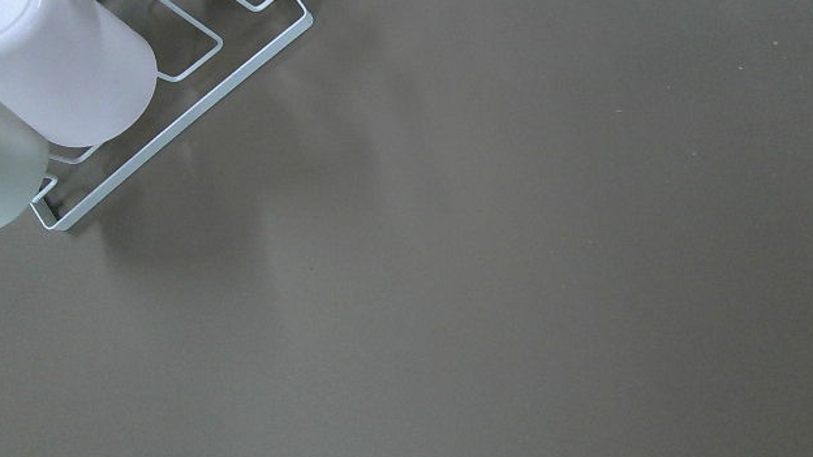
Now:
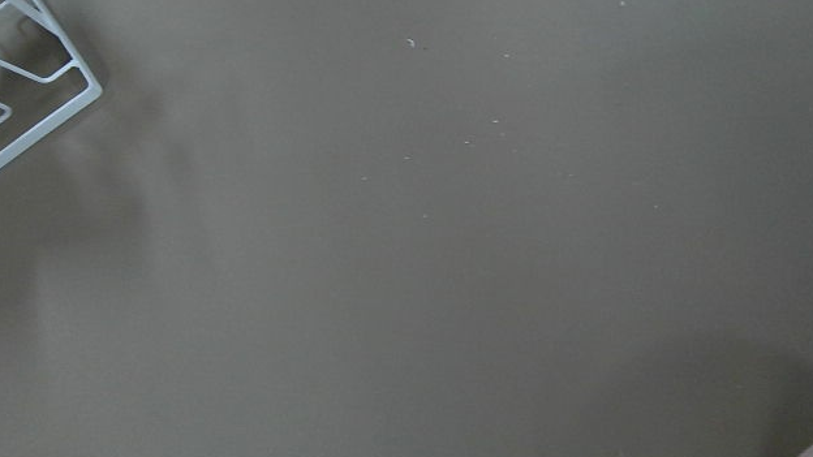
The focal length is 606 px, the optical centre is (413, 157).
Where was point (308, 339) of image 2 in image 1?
[561, 288]
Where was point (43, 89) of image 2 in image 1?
[252, 18]
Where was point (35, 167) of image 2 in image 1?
[250, 102]
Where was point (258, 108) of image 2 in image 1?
[488, 34]
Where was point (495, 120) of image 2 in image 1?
[774, 41]
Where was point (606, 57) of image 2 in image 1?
out of view
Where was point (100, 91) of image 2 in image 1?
[312, 20]
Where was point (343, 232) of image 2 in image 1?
[595, 171]
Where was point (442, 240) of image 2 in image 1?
[714, 180]
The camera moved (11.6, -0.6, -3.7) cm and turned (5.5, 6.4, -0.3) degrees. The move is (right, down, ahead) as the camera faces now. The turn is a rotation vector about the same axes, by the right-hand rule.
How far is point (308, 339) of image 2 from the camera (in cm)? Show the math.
Match in image 1: (561, 288)
Lens distortion: small
Corrected for the turn = (561, 288) rotated by (-5.5, -6.4, 0.3) degrees = (493, 348)
Parallax in x = 493 - 308 = 185 px
Pixels from centre = 493 - 413 = 80 px
Depth = (focal length × move right - pixels from centre × move ahead) / parallax = (606 × 11.6 - 80 × (-3.7)) / 185 = (7029.6 - (-296)) / 185 = 7325.6 / 185 = 39.6 cm
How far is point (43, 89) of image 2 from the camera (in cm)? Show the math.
Match in image 1: (252, 18)
Lens distortion: small
Corrected for the turn = (252, 18) rotated by (-5.5, -6.4, 0.3) degrees = (181, 73)
Parallax in x = 181 - 43 = 138 px
Pixels from centre = 181 - 413 = -232 px
Depth = (focal length × move right - pixels from centre × move ahead) / parallax = (606 × 11.6 - (-232) × (-3.7)) / 138 = (7029.6 - 858.4) / 138 = 6171.2 / 138 = 44.7 cm
